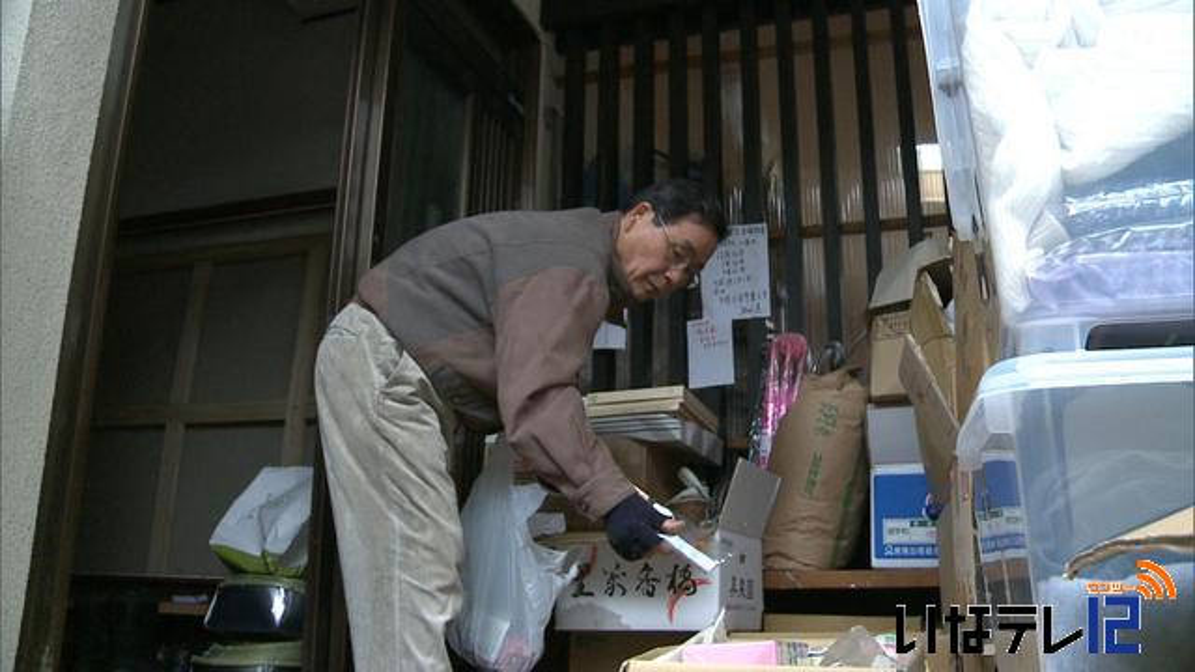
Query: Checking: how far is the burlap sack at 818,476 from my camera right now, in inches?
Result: 122 inches
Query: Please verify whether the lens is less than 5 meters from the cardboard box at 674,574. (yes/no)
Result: yes
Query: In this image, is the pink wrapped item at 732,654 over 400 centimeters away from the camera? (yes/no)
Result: no
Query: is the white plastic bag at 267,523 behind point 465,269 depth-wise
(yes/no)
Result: yes
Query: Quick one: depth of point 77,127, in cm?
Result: 230 centimeters
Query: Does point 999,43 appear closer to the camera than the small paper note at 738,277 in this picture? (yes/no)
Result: yes
